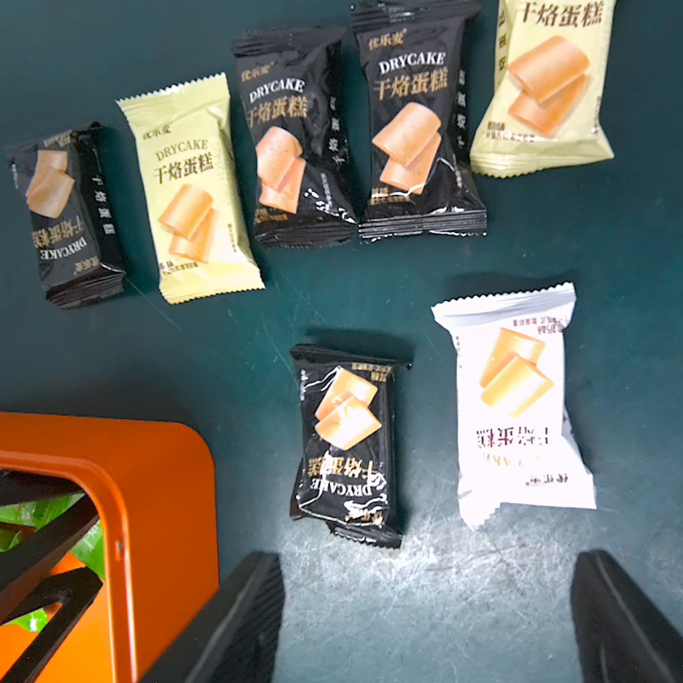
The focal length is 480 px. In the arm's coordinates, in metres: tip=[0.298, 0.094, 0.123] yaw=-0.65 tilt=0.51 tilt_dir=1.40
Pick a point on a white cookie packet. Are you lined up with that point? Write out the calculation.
White cookie packet: pixel (521, 463)
Where the gripper would land: (469, 449)
Offset right in the picture ≈ 0.021 m
Offset up in the picture ≈ -0.004 m
Picture right, in the arm's axes = (cos(yaw), sin(yaw)) = (cos(-0.65), sin(-0.65)) = (0.796, -0.605)
Picture up, in the arm's axes = (-sin(yaw), cos(yaw)) = (0.605, 0.796)
Move = offset right × picture right + offset up × picture up = 0.021 × (0.796, -0.605) + (-0.004) × (0.605, 0.796) = (0.014, -0.016) m
Target = tip + move = (0.298, 0.094) + (0.014, -0.016) = (0.312, 0.078) m
Length of the move = √(0.014² + (-0.016)²) = 0.021 m
Lined up (within 0.02 m)? 0.021 ≥ 0.02, so no
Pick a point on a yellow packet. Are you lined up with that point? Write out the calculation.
Yellow packet: pixel (177, 119)
Where the gripper would land: (469, 449)
Offset right in the picture ≈ -0.136 m
Offset up in the picture ≈ 0.135 m
Picture right, in the arm's axes = (cos(yaw), sin(yaw)) = (cos(-0.65), sin(-0.65)) = (0.796, -0.605)
Picture up, in the arm's axes = (-sin(yaw), cos(yaw)) = (0.605, 0.796)
Move = offset right × picture right + offset up × picture up = -0.136 × (0.796, -0.605) + 0.135 × (0.605, 0.796) = (-0.027, 0.190) m
Target = tip + move = (0.298, 0.094) + (-0.027, 0.190) = (0.271, 0.284) m
Length of the move = √((-0.027)² + 0.190²) = 0.192 m
Lined up (within 0.02 m)? 0.192 ≥ 0.02, so no
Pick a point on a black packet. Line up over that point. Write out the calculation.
Black packet: pixel (412, 34)
Where the gripper would land: (469, 449)
Offset right in the picture ≈ -0.023 m
Offset up in the picture ≈ 0.156 m
Picture right, in the arm's axes = (cos(yaw), sin(yaw)) = (cos(-0.65), sin(-0.65)) = (0.796, -0.605)
Picture up, in the arm's axes = (-sin(yaw), cos(yaw)) = (0.605, 0.796)
Move = offset right × picture right + offset up × picture up = -0.023 × (0.796, -0.605) + 0.156 × (0.605, 0.796) = (0.076, 0.138) m
Target = tip + move = (0.298, 0.094) + (0.076, 0.138) = (0.374, 0.232) m
Length of the move = √(0.076² + 0.138²) = 0.158 m
Lined up to begin with (within 0.02 m)? 0.158 ≥ 0.02, so no
